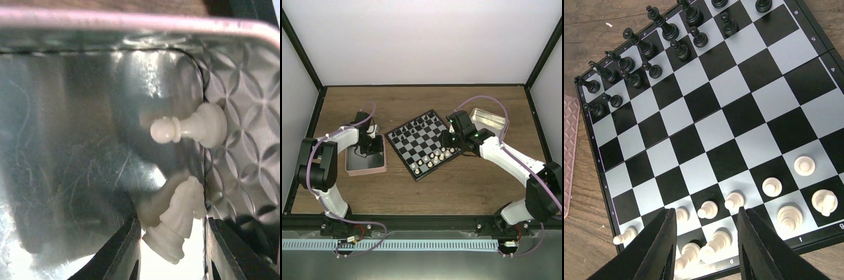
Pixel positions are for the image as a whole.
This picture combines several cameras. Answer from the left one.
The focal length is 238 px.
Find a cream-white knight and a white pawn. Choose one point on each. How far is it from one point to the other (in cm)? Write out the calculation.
Cream-white knight: at (182, 209), depth ~ 9.6 cm
White pawn: at (192, 127), depth ~ 7.9 cm
Offset in the image plane ~ 3.2 cm
Depth offset = 9.6 - 7.9 = 1.7 cm
Distance = sqrt(offset in the image plane**2 + depth offset**2) = sqrt(3.2**2 + 1.7**2) = 3.6 cm
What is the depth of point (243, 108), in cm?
6.8
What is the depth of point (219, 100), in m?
0.080
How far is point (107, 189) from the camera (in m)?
0.090
